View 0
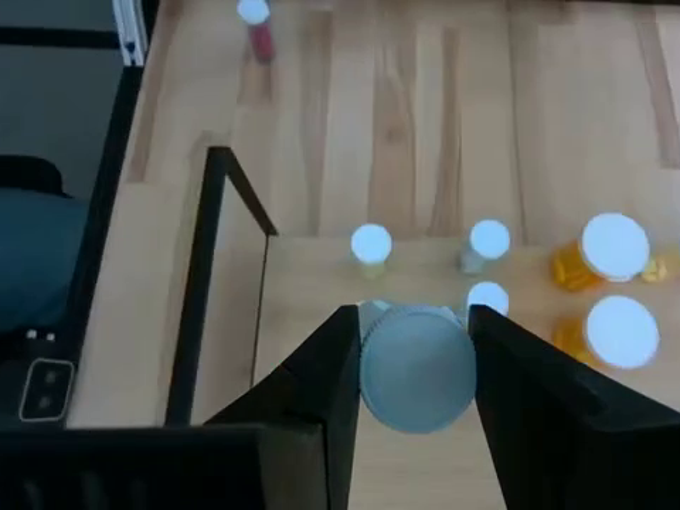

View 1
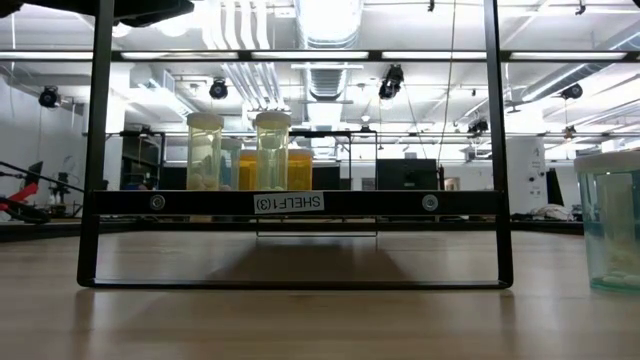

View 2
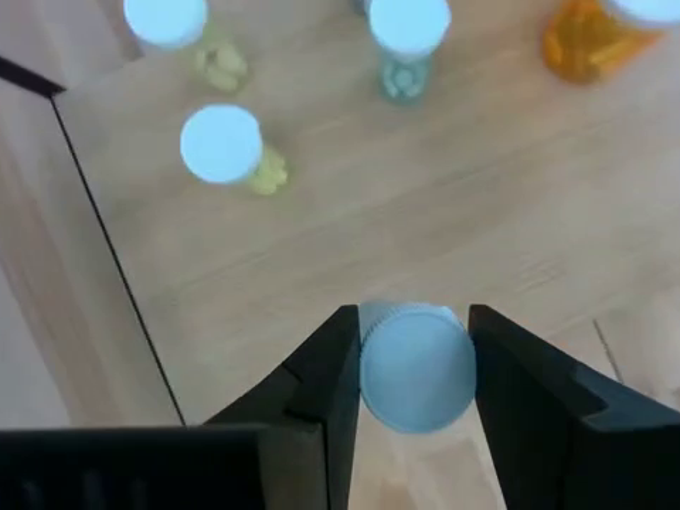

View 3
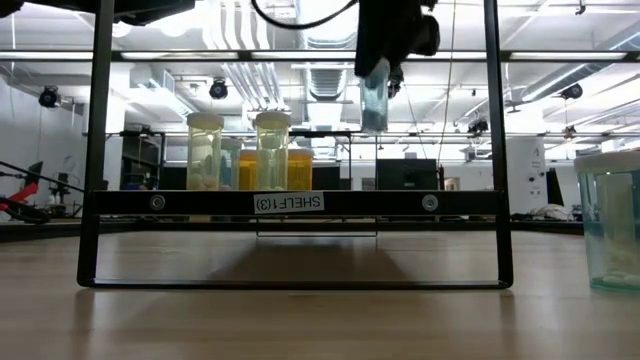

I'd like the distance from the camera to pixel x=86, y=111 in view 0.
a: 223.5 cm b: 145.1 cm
b
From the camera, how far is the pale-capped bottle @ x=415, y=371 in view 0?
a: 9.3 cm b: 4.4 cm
a
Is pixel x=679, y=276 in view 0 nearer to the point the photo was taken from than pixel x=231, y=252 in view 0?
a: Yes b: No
b
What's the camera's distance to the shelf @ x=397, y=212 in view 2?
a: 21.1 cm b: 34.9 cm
a
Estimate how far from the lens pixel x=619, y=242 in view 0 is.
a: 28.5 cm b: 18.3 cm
a
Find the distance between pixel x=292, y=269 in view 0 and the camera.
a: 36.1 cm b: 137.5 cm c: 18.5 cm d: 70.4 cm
a
